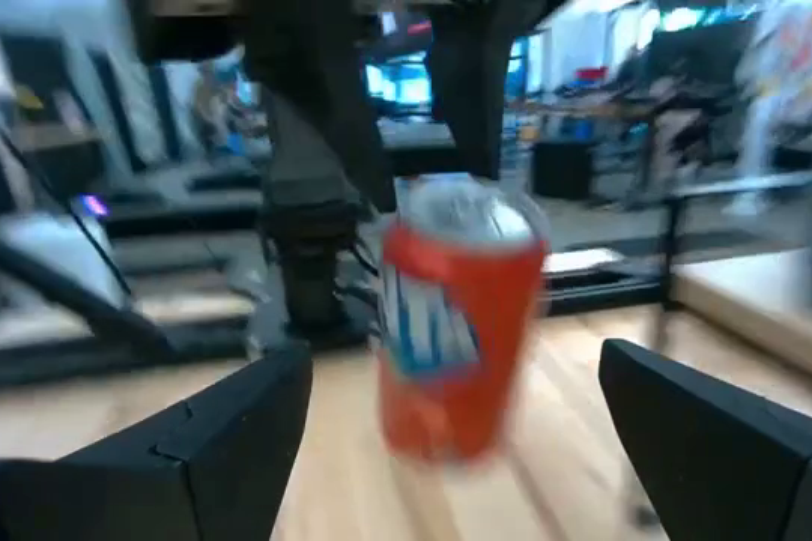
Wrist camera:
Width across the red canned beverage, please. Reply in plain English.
About 52 mm, judging by the image.
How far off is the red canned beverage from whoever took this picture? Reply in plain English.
Roughly 158 mm from the viewpoint.
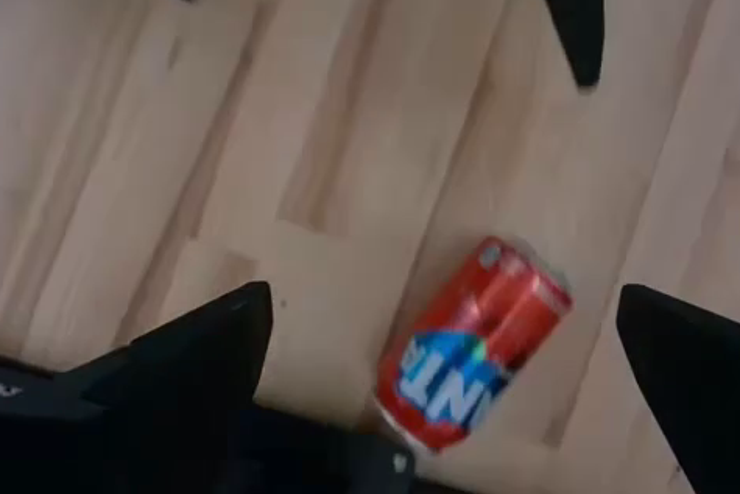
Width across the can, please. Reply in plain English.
About 60 mm, judging by the image.
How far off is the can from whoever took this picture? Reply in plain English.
Roughly 269 mm from the viewpoint.
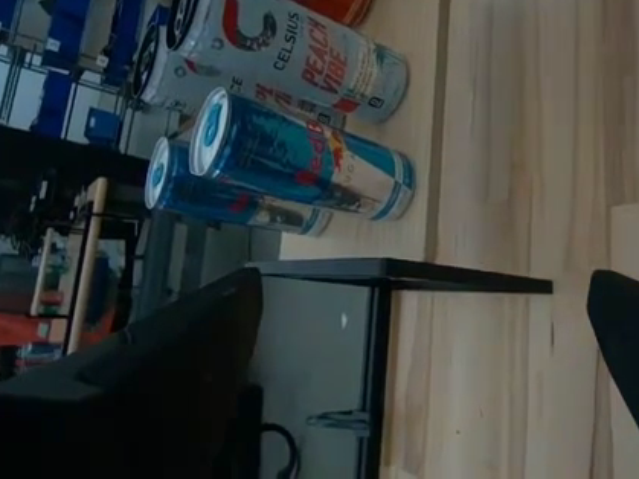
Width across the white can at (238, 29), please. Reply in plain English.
About 51 mm, judging by the image.
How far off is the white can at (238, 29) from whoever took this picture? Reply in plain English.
Roughly 275 mm from the viewpoint.
